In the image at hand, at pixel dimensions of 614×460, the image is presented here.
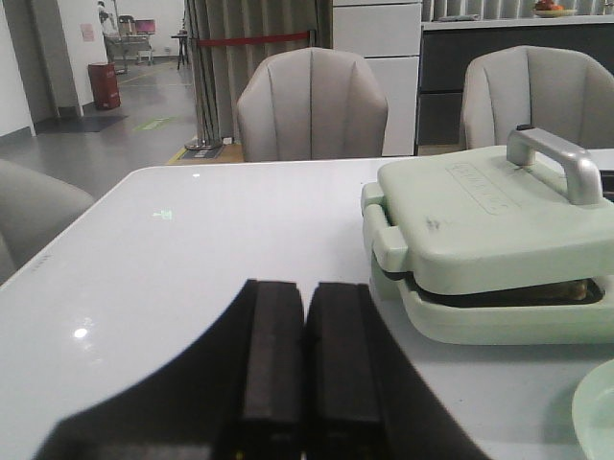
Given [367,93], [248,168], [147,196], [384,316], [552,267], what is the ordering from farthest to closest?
[367,93], [248,168], [147,196], [384,316], [552,267]

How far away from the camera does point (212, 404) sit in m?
0.069

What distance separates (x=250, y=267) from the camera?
1.781 feet

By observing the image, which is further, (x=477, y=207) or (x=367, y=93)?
(x=367, y=93)

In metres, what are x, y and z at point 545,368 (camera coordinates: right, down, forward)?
(0.185, 0.125, 0.370)

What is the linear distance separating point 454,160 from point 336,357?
1.511ft

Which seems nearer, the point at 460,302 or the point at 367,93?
the point at 460,302

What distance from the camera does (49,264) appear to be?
57.1cm

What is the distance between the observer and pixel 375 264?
0.440m

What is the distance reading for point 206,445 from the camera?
0.200ft

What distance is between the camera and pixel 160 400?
69 millimetres

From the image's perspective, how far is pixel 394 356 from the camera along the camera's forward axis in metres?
0.087

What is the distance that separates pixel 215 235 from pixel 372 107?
3.227 feet

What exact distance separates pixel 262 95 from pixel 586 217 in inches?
50.93

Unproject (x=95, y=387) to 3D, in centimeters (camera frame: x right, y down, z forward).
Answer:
(-16.7, 14.0, 37.2)

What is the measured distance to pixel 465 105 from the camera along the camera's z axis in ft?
4.177

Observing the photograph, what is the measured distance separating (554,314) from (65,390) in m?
0.376

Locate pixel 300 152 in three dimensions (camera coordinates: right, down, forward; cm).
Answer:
(-2.5, -19.5, 163.6)

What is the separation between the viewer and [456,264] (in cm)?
33.8

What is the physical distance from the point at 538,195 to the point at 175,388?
39.4cm

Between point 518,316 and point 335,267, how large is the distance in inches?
8.86

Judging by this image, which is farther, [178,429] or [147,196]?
[147,196]

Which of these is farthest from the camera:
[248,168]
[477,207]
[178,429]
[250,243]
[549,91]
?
[549,91]
